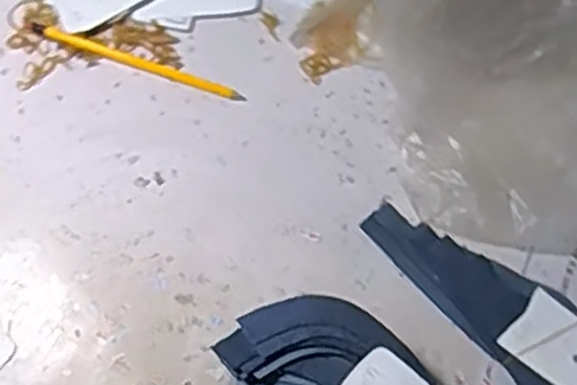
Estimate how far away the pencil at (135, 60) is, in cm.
62.5
